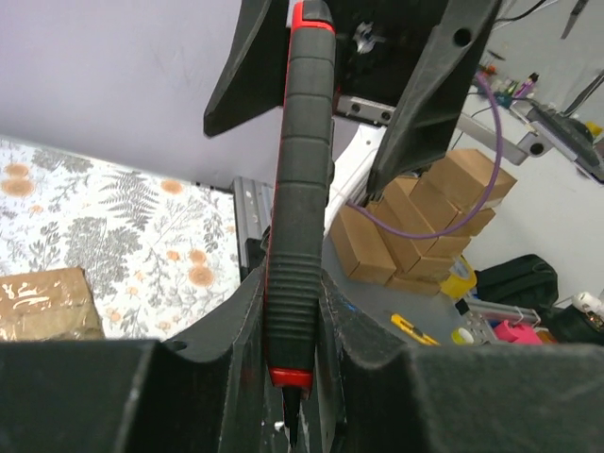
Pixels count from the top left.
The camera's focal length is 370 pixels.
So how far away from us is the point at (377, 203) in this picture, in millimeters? 831 mm
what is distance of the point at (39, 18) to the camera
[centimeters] 54.6 cm
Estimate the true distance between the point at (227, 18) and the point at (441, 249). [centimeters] 54.8 cm
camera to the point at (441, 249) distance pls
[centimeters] 69.5 cm
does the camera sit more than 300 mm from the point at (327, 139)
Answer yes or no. no
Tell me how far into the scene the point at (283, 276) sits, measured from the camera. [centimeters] 11.5 cm
